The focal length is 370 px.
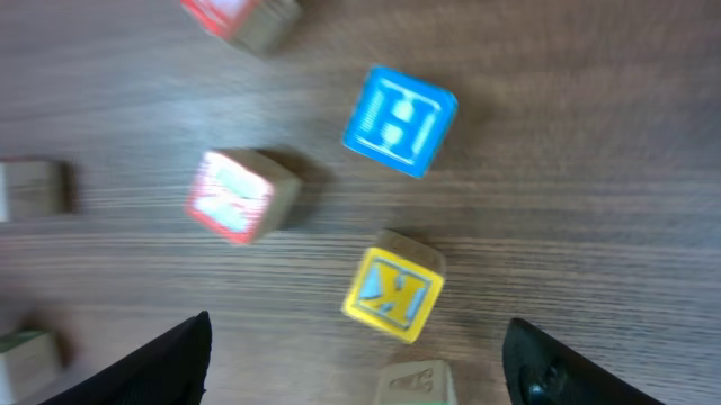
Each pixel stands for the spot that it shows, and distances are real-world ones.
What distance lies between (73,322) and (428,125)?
0.774 ft

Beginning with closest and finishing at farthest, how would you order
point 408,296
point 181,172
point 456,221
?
point 408,296, point 456,221, point 181,172

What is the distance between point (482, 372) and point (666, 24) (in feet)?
0.518

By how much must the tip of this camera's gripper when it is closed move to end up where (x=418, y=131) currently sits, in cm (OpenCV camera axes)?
(2.2, -6.0, 3.4)

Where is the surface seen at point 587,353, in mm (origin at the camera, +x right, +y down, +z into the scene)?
(99, 65, 155)

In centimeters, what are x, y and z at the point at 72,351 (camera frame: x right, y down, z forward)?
(-17.3, 9.2, 22.0)

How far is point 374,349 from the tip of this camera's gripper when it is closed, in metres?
0.090

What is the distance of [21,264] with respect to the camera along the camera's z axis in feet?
0.722

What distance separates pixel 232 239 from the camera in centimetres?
15.1

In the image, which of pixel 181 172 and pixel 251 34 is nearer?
pixel 251 34

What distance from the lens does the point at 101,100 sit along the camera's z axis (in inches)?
7.56

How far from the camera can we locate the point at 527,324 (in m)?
0.087

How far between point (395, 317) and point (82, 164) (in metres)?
0.188

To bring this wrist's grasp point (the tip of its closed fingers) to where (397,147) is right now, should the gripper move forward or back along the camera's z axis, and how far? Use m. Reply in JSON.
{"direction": "forward", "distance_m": 0.037}

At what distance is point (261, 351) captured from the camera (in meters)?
0.190

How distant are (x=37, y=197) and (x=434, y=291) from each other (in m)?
0.209

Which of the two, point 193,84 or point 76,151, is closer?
point 193,84

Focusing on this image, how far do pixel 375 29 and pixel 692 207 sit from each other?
5.68 inches

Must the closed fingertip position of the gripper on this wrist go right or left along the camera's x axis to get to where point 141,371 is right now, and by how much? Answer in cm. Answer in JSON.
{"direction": "left", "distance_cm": 3.9}

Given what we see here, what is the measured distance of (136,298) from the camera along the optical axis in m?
0.204

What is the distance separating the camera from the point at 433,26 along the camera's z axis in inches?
5.96

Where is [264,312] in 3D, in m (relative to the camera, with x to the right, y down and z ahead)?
(-0.048, 0.057, 0.187)

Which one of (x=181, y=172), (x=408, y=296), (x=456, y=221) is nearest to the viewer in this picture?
(x=408, y=296)

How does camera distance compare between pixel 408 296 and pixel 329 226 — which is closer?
pixel 408 296

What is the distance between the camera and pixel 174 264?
19.5 cm

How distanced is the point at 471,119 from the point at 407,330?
0.293 ft

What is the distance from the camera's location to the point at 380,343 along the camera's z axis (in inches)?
6.91
